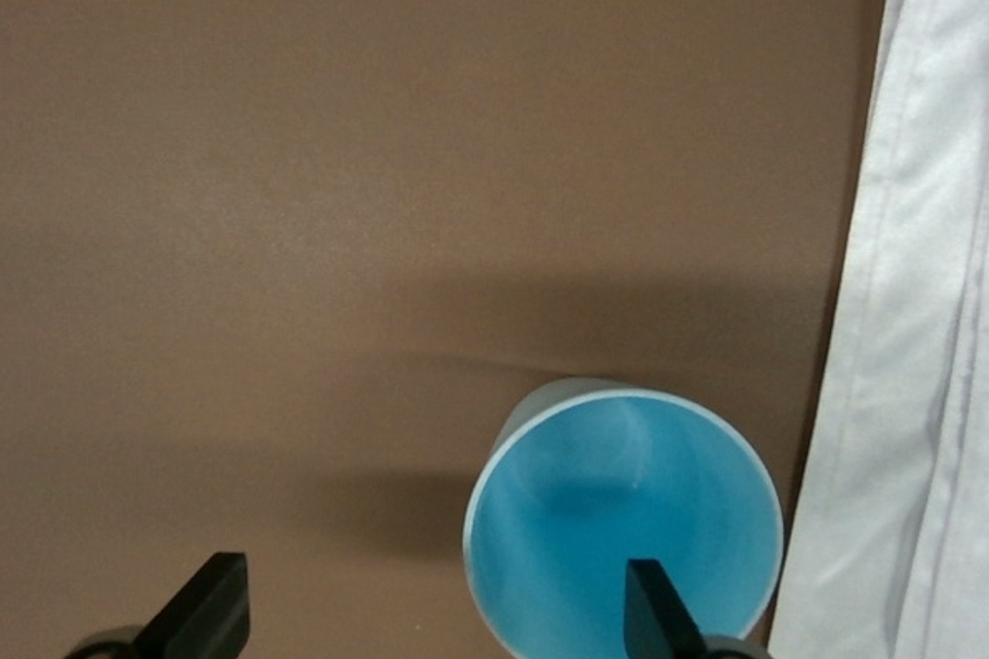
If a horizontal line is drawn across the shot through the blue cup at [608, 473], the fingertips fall below it.
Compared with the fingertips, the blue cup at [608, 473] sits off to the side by 5.8cm to the right.
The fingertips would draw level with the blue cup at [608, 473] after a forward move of 7.1cm.
